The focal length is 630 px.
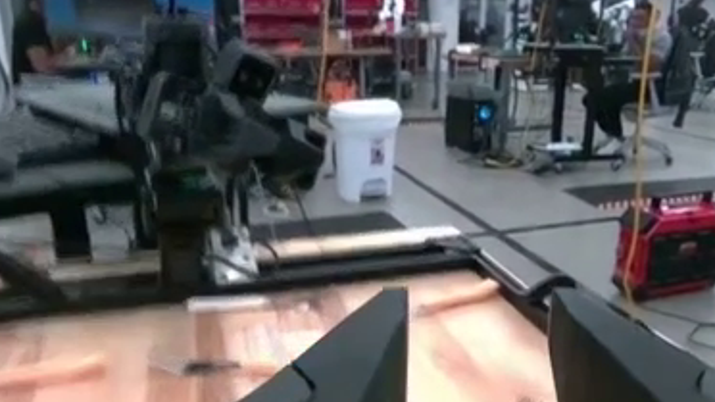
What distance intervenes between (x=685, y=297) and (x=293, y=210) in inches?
84.76

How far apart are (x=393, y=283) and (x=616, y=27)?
494.5 cm

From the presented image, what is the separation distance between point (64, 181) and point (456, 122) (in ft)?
14.509

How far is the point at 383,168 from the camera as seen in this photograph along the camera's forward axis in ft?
12.984

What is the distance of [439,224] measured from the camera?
11.541 feet

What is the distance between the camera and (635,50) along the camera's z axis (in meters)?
4.794

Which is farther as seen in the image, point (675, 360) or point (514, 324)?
point (514, 324)

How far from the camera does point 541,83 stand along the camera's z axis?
17.066 ft

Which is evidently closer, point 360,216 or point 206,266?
point 206,266

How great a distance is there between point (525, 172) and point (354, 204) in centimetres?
153.1

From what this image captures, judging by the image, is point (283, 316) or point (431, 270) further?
point (431, 270)

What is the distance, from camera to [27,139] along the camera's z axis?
118.7 cm

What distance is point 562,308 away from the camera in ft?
0.311

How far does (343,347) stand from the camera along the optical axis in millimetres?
80

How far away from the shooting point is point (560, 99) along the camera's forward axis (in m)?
4.846

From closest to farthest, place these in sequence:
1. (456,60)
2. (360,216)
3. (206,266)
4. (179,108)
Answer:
(179,108) < (206,266) < (360,216) < (456,60)

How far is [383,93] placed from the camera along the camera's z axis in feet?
19.256

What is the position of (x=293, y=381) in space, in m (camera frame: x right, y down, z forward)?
(-0.007, 0.020, 0.071)

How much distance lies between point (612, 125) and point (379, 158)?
2078 millimetres

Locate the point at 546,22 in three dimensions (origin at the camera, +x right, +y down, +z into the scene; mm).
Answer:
(1474, -1388, 4714)

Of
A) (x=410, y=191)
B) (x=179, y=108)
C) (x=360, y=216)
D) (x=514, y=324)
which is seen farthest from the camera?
(x=410, y=191)

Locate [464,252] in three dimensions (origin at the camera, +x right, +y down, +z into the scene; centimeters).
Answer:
(14.9, 7.2, 84.9)

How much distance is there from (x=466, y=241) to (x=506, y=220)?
281.4 centimetres
